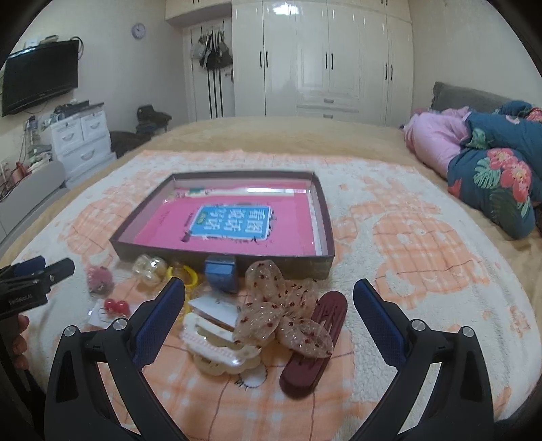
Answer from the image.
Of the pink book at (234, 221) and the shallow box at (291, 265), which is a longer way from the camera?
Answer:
pink book
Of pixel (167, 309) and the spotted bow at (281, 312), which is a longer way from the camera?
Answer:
spotted bow at (281, 312)
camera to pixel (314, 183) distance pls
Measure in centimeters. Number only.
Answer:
37.7
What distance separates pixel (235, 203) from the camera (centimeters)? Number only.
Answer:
36.9
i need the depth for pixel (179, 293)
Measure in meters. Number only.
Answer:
0.097
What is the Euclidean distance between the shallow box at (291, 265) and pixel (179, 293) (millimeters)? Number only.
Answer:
142
